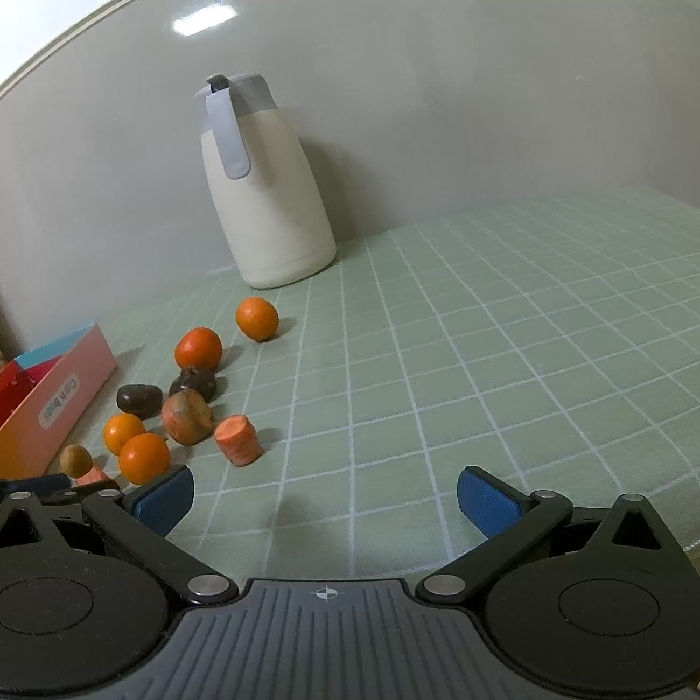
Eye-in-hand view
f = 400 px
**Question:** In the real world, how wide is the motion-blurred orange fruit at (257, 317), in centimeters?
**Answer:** I'd say 3.9 centimeters.

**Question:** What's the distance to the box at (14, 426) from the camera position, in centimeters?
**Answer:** It's about 25.1 centimeters away.

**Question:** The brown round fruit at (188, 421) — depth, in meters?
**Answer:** About 0.240 meters from the camera.

